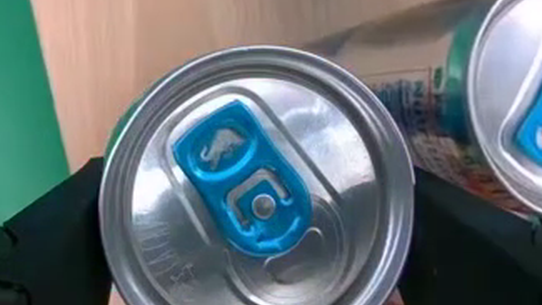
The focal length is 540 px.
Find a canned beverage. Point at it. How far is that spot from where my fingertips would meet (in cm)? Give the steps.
Where the fingertips would meet: at (251, 184), depth ≈ 11.0 cm
Canned beverage: at (257, 187), depth ≈ 8.6 cm
Forward = object depth - fingertip depth = 8.6 - 11.0 = -2.4 cm
Right of the fingertips ≈ -0.1 cm
Down from the fingertips ≈ -0.4 cm
Distance = sqrt(forward^2 + right^2 + down^2) = sqrt((-2.4)^2 + (-0.1)^2 + (-0.4)^2) = 2.4 cm
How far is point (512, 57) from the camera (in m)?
0.106
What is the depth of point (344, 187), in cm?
8.7
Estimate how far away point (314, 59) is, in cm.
8.9
